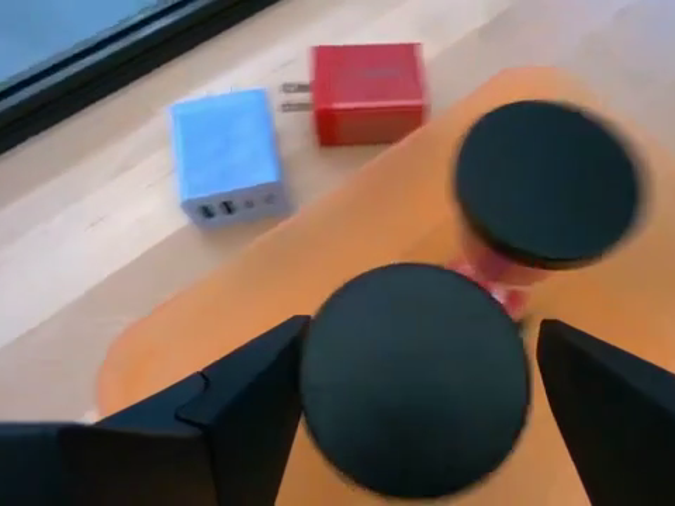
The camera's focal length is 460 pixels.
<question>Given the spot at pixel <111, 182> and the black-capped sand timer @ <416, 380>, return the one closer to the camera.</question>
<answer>The black-capped sand timer @ <416, 380> is the nearer one.</answer>
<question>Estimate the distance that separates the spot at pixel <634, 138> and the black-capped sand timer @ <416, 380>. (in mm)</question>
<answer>Estimated: 220 mm.</answer>
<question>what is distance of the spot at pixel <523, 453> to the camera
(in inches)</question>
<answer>Somewhere near 6.5 in.</answer>
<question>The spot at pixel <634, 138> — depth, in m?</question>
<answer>Its depth is about 0.226 m.</answer>
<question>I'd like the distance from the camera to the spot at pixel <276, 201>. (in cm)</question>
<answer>21.2 cm, roughly.</answer>
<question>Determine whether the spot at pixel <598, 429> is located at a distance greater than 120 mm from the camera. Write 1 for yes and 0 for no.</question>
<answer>0</answer>
